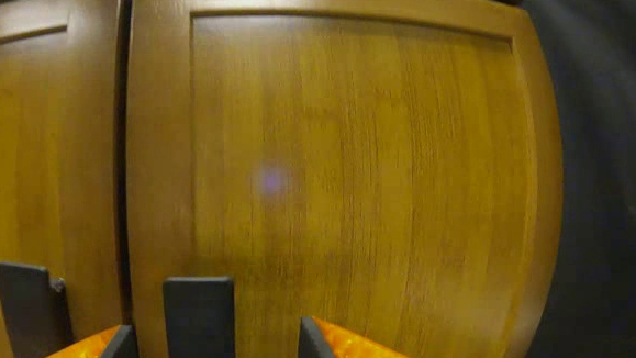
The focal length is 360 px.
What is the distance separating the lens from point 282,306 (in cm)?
17.3

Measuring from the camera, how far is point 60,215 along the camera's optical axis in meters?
0.15

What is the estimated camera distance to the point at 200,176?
163 mm

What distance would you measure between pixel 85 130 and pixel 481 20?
0.847 ft

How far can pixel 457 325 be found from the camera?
7.73 inches

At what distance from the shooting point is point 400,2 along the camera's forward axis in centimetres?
18.6

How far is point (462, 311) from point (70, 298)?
234 mm

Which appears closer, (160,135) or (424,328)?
(160,135)

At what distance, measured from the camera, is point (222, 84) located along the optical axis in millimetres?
165

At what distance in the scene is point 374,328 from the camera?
184mm

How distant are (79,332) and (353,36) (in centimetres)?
24.4

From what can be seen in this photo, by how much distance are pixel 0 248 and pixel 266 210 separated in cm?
15.9

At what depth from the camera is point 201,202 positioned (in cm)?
16.3

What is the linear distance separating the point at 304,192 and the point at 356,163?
32 mm

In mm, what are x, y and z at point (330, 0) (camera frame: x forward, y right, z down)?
(176, 14, -112)

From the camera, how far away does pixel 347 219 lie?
17.9cm

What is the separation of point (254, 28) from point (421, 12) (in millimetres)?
104

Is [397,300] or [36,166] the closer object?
[36,166]

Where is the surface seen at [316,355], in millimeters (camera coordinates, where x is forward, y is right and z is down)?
(119, 4, 75)

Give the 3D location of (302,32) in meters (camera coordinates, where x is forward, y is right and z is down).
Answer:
(0.173, -0.004, -0.088)
